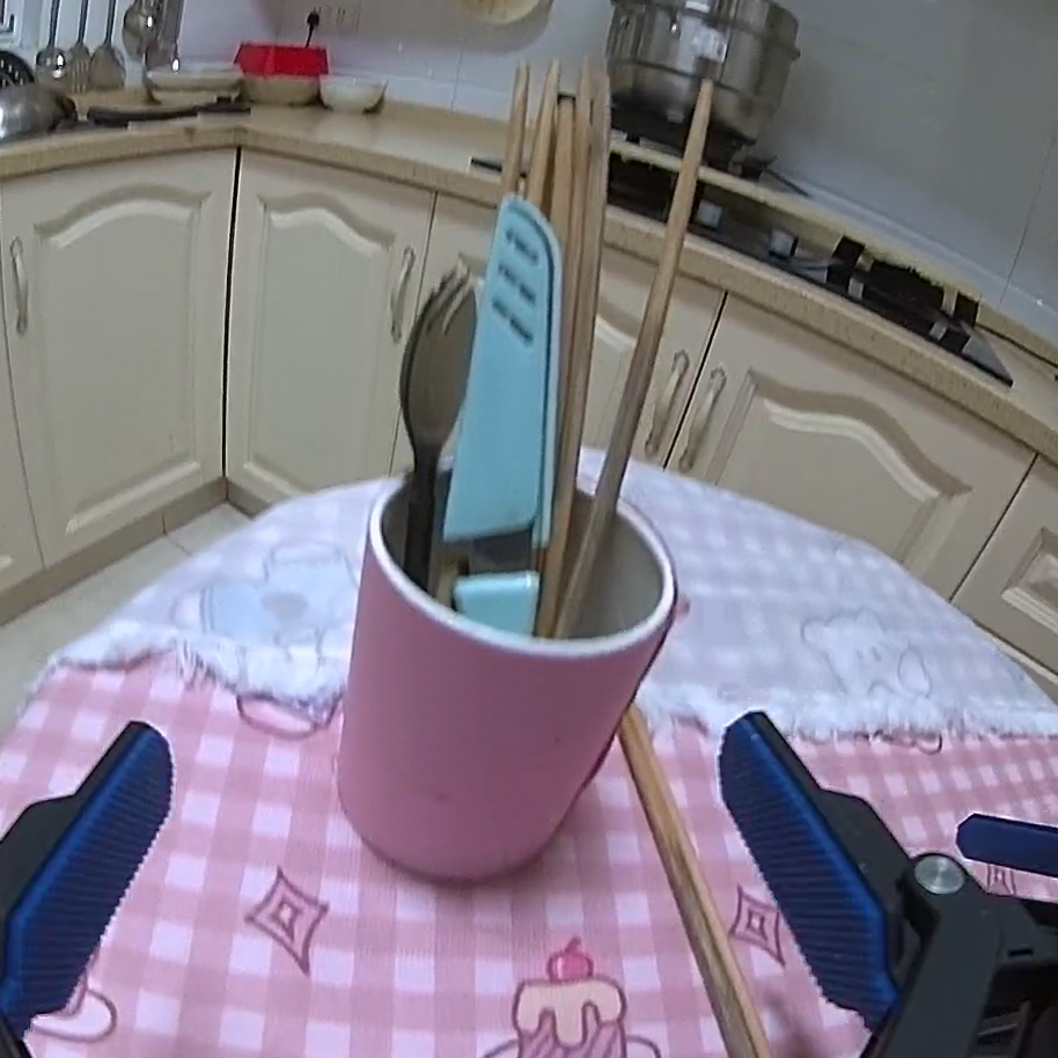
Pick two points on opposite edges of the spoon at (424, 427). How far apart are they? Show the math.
True size ~ 7.5 cm
Endpoints: (404, 543), (452, 272)
Size in the image = sqrt((452 - 404)**2 + (543 - 272)**2) = 275 px
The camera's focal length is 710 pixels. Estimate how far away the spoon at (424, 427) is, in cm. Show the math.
Distance from the camera = focal length * true size / size in the image = 710 * 7.5 / 275 = 19.4 cm
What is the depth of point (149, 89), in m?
1.271
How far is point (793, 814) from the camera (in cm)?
8.5
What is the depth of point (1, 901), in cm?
6.4
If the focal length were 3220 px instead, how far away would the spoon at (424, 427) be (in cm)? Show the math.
Distance from the camera = focal length * true size / size in the image = 3220 * 7.5 / 275 = 87.8 cm
